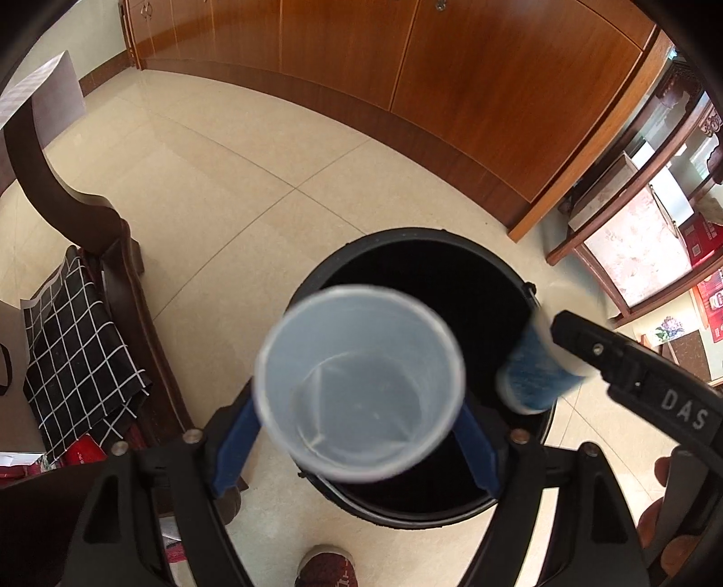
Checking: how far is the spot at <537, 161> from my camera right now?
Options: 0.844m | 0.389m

0.389m

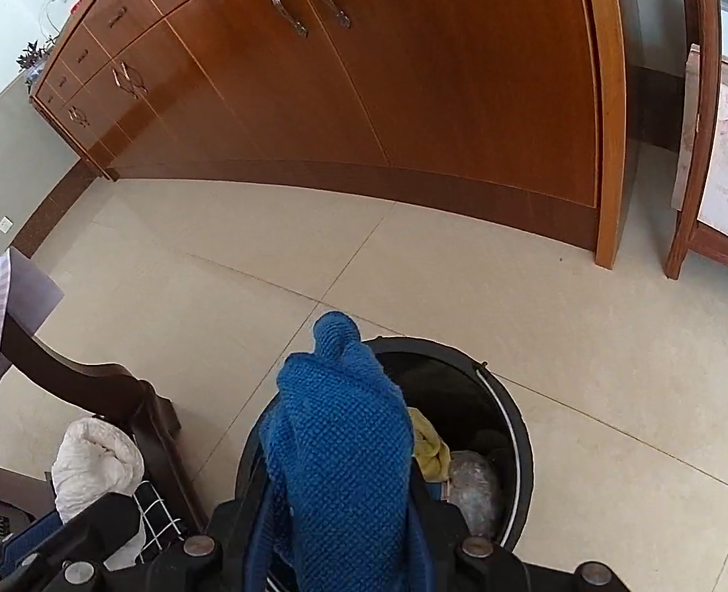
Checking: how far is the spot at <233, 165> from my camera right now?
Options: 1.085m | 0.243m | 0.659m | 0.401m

1.085m

